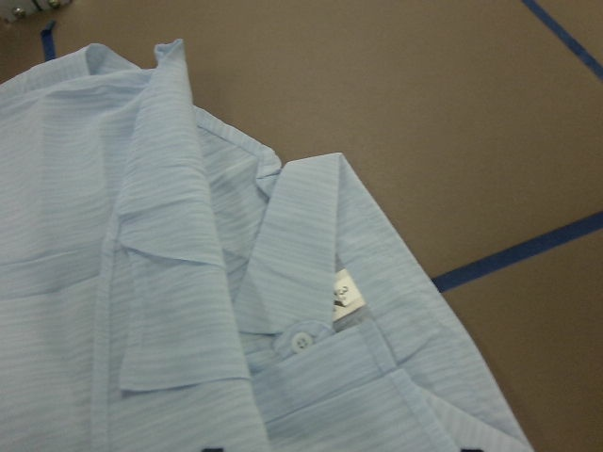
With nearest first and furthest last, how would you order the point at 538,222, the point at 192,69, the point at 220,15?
the point at 538,222 → the point at 192,69 → the point at 220,15

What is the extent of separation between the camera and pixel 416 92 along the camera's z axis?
0.327 metres

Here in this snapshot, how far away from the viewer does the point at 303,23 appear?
37.6 centimetres

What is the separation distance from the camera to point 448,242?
0.875 feet

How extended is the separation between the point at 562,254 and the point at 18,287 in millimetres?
335

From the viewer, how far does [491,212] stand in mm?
274

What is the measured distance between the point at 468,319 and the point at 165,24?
35.1 cm

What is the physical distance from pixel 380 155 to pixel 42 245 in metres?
0.235

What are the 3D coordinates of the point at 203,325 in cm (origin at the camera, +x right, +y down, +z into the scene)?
(-5.4, 5.6, 24.0)

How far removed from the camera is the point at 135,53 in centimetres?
37.5

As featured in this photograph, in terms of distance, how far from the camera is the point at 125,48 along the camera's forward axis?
1.243 feet

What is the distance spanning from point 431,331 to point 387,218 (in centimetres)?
7.6

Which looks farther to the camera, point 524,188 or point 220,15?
point 220,15

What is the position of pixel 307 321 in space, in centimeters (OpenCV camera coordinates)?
(0.3, 5.4, 24.4)

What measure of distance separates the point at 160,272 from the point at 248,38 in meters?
0.222

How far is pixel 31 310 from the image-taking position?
264 mm

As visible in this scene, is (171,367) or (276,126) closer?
(171,367)

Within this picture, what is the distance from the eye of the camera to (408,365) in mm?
231

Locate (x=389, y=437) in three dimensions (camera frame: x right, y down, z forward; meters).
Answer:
(0.043, 0.105, 0.215)

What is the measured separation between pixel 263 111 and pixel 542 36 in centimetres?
23.0

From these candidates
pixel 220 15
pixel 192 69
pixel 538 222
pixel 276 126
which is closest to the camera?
pixel 538 222

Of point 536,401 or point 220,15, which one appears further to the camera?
point 220,15

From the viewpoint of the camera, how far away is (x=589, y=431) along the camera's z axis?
8.34 inches
